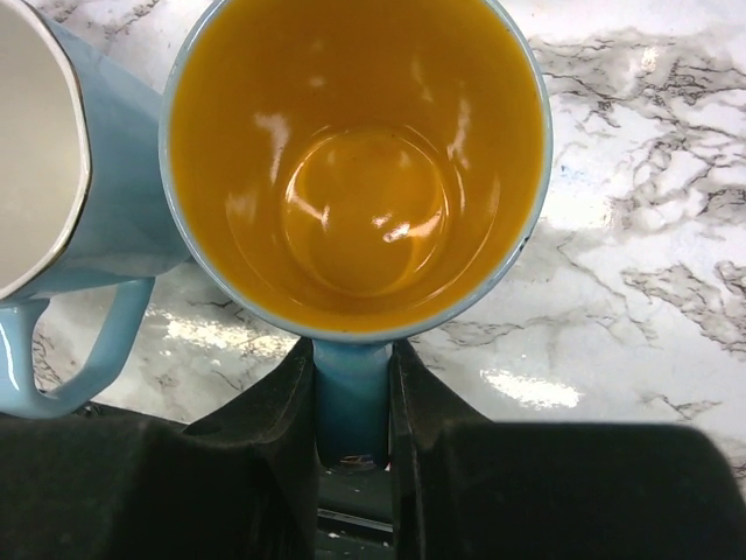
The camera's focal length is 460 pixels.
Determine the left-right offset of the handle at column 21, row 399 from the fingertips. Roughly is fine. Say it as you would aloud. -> nine centimetres left
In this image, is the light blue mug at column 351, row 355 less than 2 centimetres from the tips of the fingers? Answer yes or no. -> no
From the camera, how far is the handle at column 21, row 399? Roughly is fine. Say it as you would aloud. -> twelve centimetres
